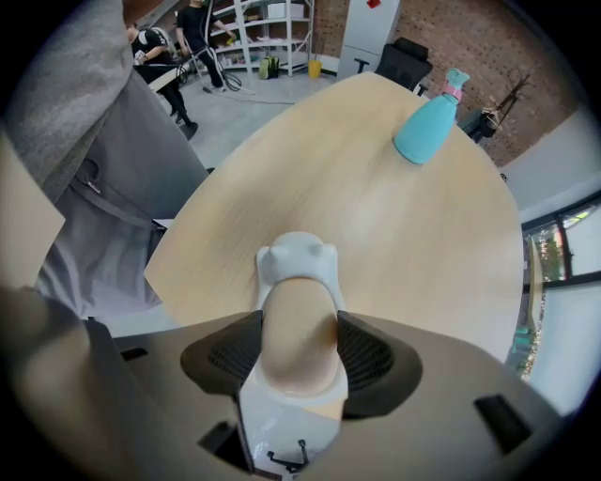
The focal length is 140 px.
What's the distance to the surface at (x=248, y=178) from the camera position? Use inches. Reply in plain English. The depth of the surface at (x=248, y=178) is 7.8 inches.
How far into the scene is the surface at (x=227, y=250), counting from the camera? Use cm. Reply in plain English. Relative to the camera, the surface at (x=227, y=250) sits at a depth of 17.9 centimeters.
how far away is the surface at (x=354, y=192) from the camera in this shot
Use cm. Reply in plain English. Measured from the camera, the surface at (x=354, y=192) is 20.1 centimeters away.
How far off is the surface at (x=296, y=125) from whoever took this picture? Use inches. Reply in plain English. Seen from the camera, the surface at (x=296, y=125) lies at a depth of 8.9 inches.
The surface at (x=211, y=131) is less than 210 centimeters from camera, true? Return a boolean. True
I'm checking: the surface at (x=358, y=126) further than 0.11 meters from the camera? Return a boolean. True
